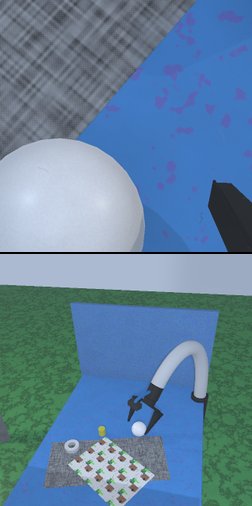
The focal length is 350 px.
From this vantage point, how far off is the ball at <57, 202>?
0.106 m.
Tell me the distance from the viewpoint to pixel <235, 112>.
0.187 m.
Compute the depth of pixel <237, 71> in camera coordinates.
0.191 m.
